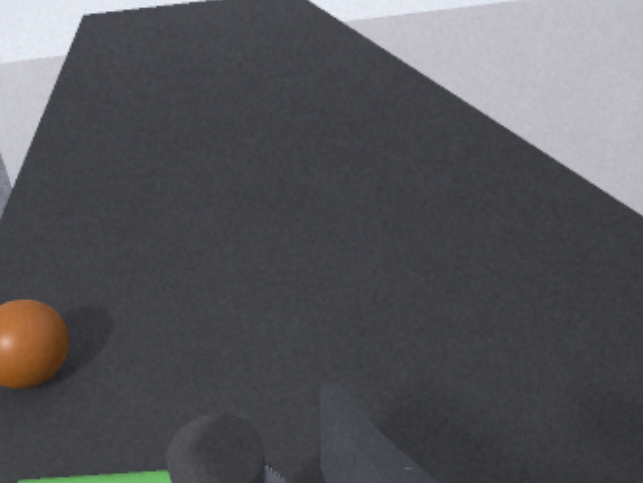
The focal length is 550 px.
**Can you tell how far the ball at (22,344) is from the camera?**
305 millimeters

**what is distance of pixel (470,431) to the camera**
325 millimeters

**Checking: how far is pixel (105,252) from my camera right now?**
467 millimeters

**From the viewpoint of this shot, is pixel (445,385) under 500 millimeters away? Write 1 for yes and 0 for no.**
1

